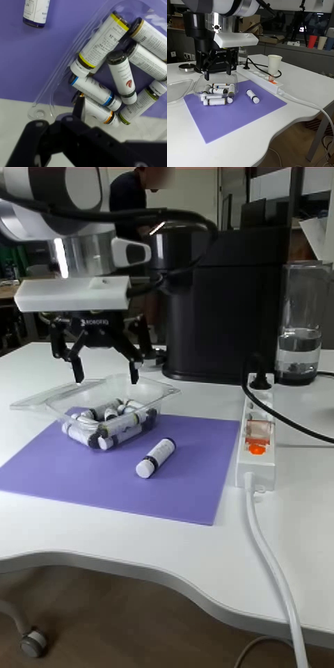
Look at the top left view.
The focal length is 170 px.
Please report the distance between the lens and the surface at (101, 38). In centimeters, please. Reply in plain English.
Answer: 17.1 centimetres.
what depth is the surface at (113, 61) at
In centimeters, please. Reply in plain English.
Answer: About 18.7 centimetres.
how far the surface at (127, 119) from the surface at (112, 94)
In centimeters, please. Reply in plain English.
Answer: roughly 4.6 centimetres
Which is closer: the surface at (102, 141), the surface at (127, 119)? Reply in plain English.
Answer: It's the surface at (102, 141).
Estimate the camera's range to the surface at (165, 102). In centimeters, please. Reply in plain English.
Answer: Approximately 25.0 centimetres.
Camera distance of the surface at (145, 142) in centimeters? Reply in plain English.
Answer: About 9.5 centimetres.
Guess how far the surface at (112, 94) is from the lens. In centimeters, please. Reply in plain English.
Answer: About 23.1 centimetres from the camera.
